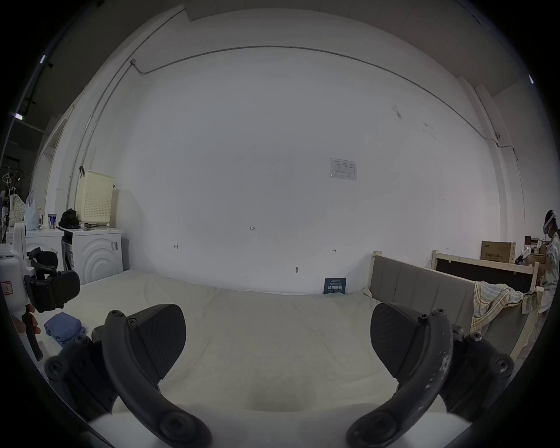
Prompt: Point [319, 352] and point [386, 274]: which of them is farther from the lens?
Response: Point [386, 274]

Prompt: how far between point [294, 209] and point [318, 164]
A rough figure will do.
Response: Approx. 40 centimetres

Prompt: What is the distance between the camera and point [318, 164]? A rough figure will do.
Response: Approx. 120 centimetres

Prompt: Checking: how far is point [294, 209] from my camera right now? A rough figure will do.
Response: Approx. 119 centimetres

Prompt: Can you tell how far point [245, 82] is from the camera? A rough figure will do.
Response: Approx. 121 centimetres

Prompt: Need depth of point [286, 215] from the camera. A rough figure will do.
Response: Approx. 119 centimetres

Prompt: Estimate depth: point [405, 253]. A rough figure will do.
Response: Approx. 119 centimetres

